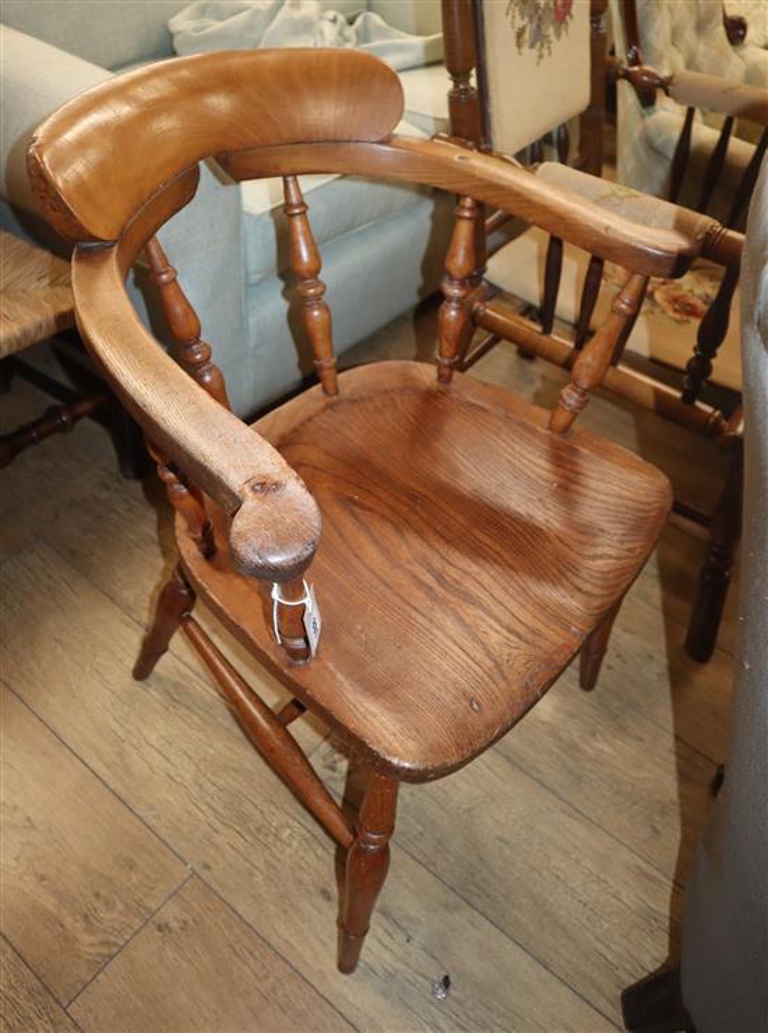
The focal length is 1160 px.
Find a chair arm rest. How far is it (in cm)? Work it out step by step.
Position in the image: (485, 190)
Edge pixels: (217, 157), (698, 249)
Size in pixels = sqrt((698 - 217)^2 + (249 - 157)^2) = 490 px
Actual size: about 45.6 cm
Depth = focal length * actual size / size in pixels = 1160 * 45.6 / 490 = 108.0 cm
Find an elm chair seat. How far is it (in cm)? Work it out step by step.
Position in the image: (443, 560)
Edge pixels: (300, 698), (581, 430)
Size in pixels = sqrt((581 - 300)^2 + (698 - 430)^2) = 388 px
Actual size: about 36.0 cm
Depth = focal length * actual size / size in pixels = 1160 * 36.0 / 388 = 107.6 cm
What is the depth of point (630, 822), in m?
1.32
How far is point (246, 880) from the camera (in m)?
1.27
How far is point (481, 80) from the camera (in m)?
1.40
